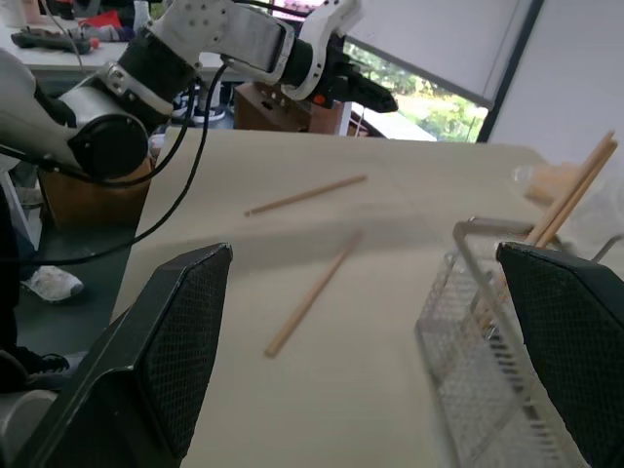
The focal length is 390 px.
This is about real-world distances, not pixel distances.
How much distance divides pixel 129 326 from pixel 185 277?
0.048 feet

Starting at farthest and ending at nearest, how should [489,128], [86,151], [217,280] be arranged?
[489,128] > [86,151] > [217,280]

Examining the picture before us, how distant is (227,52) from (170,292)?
33.1 centimetres

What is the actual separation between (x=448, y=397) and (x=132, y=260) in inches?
13.14

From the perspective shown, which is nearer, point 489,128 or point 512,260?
point 512,260

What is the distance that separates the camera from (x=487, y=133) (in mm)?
1140

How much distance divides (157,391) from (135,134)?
0.314m

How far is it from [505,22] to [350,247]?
0.908m

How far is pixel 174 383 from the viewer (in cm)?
6.5

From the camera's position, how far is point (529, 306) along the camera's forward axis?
3.48 inches

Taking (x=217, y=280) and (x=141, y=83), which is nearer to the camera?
(x=217, y=280)

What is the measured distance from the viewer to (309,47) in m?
0.379

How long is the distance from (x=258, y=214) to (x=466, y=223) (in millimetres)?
290

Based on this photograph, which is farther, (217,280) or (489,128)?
(489,128)

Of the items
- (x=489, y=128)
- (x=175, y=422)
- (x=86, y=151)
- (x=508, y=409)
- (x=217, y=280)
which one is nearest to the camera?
(x=175, y=422)

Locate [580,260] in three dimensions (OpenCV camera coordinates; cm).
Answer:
(5.7, 0.6, 7.9)

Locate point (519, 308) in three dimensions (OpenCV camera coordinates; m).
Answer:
(0.052, 0.018, 0.093)

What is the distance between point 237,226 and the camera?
48.8 cm

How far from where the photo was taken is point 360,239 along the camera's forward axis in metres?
0.503

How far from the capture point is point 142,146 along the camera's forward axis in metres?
0.338

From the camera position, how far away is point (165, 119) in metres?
0.358

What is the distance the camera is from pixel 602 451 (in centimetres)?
6.7

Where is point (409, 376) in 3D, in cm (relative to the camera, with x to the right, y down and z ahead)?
(9.3, 12.9, 34.5)
